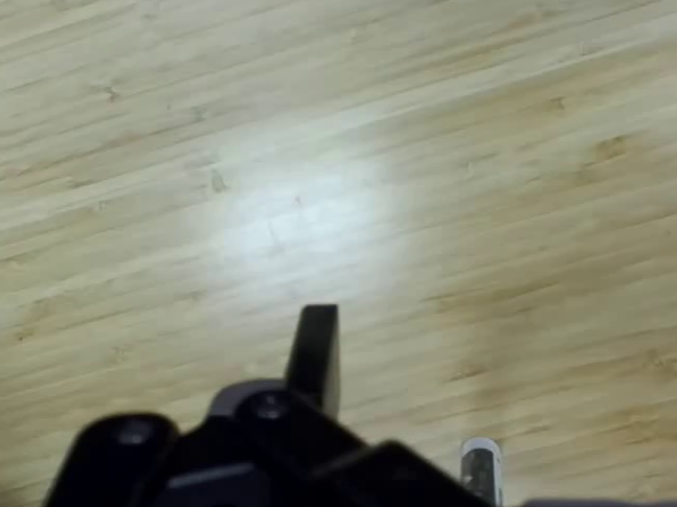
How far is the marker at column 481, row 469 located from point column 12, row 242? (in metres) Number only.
0.239
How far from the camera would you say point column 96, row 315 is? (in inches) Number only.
14.6
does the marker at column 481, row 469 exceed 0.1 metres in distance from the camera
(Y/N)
Y
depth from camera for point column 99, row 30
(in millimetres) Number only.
360
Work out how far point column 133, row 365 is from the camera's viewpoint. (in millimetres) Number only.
369
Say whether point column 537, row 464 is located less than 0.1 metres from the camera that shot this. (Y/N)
N
